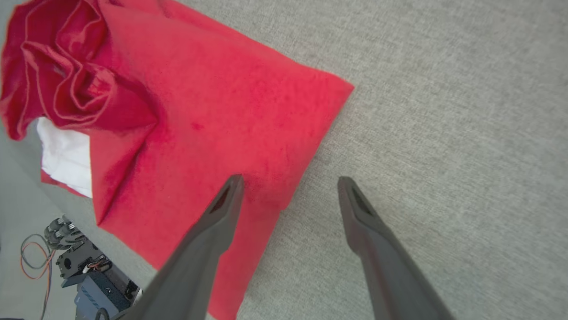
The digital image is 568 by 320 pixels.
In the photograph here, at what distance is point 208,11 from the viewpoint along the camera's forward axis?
0.156 metres

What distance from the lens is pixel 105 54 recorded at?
0.145 metres

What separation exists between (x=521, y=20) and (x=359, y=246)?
14.1cm

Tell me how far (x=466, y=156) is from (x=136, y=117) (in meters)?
0.180

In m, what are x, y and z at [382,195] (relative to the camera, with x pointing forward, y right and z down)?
(0.129, 0.054, 0.019)

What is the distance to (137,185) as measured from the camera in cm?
15.4

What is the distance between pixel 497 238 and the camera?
0.377 feet

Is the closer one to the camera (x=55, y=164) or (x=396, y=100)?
(x=396, y=100)

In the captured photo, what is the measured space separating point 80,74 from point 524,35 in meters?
0.235

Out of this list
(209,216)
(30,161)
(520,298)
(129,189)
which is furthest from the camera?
(30,161)

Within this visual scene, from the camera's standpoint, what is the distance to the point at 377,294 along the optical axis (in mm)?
65

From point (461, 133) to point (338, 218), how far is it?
0.077m

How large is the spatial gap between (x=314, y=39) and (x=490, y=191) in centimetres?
12.4

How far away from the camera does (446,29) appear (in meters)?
0.121

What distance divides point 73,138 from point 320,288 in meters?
0.202

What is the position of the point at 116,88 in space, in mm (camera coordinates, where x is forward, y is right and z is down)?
(118, -86, -37)

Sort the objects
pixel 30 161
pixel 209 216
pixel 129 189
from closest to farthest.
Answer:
pixel 209 216, pixel 129 189, pixel 30 161

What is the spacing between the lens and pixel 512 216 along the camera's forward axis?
4.46 inches

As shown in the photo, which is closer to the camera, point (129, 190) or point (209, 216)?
point (209, 216)

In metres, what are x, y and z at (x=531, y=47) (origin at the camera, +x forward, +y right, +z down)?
(0.112, 0.123, -0.056)

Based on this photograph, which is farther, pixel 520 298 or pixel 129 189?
pixel 129 189

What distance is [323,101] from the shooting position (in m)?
0.123

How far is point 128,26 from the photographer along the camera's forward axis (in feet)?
0.419
